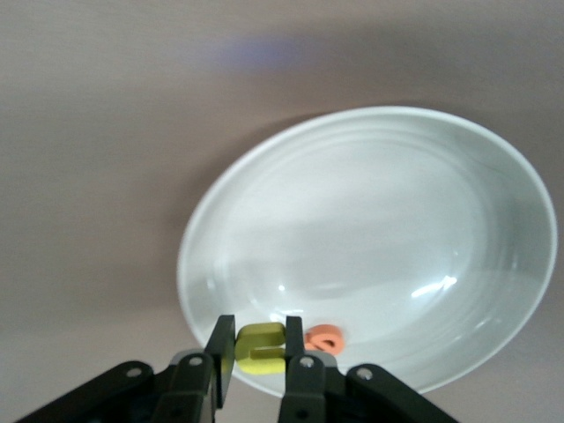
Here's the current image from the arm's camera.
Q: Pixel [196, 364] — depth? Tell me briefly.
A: About 0.116 metres from the camera.
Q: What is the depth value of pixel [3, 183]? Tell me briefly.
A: 0.178 metres.
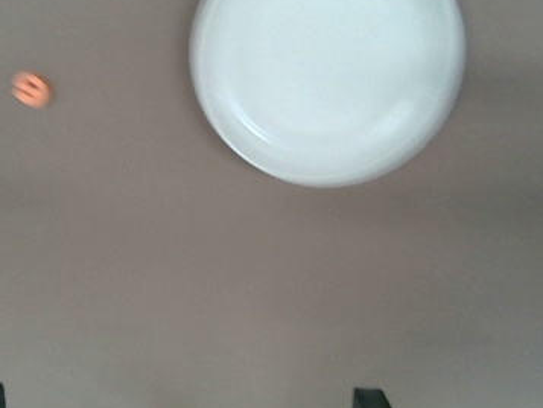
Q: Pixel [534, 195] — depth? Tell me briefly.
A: About 0.518 metres from the camera.
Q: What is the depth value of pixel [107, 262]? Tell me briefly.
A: 0.544 metres.
